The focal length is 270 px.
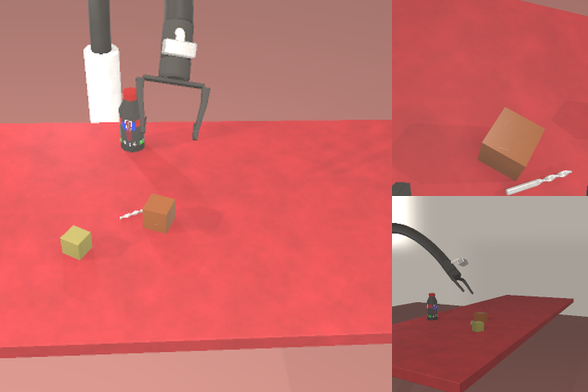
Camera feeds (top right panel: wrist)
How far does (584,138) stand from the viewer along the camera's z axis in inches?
11.97

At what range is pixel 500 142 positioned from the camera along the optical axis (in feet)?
0.791

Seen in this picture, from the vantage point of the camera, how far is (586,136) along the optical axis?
0.306 m

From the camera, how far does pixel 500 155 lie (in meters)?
0.238

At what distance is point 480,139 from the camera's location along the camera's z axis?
0.289 meters

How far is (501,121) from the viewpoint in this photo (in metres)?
0.253

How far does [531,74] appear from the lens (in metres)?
0.346

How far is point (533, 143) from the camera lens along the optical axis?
0.244 metres
